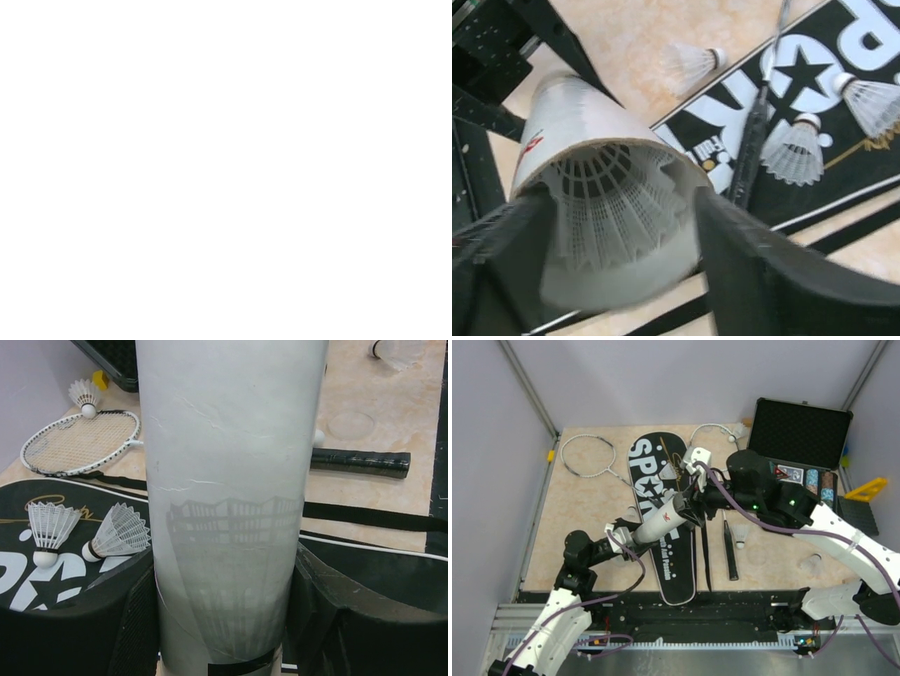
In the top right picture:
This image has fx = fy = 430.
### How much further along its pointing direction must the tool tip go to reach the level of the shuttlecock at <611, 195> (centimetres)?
2.2 cm

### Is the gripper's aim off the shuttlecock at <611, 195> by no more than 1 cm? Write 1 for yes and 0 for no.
0

